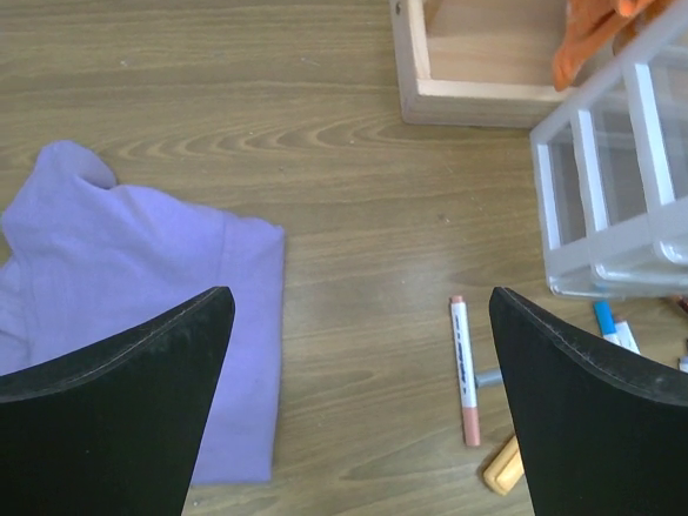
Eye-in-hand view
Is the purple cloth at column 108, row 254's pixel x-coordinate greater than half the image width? No
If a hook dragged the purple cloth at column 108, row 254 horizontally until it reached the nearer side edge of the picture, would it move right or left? Left
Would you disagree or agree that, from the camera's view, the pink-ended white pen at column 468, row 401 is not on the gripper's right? Disagree
